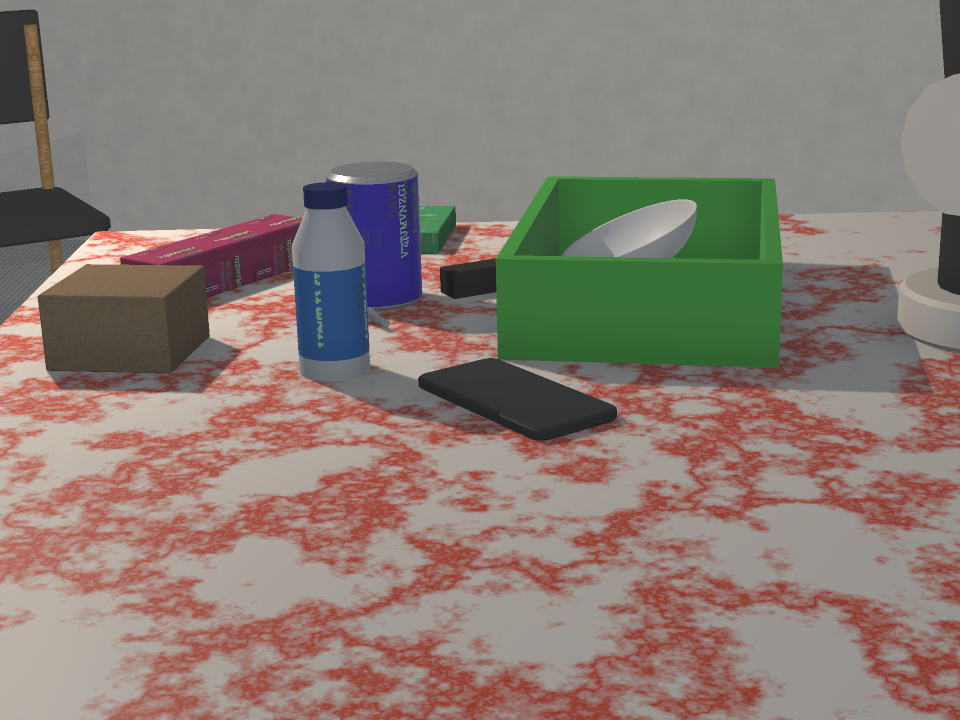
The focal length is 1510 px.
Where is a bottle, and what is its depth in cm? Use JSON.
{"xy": [330, 288], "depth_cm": 103.8}
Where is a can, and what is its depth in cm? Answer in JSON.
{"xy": [386, 229], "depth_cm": 120.1}
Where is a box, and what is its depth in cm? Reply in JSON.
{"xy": [124, 318], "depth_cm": 107.5}
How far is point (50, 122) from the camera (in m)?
4.82
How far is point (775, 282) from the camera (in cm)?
104.7
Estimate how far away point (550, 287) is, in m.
1.07
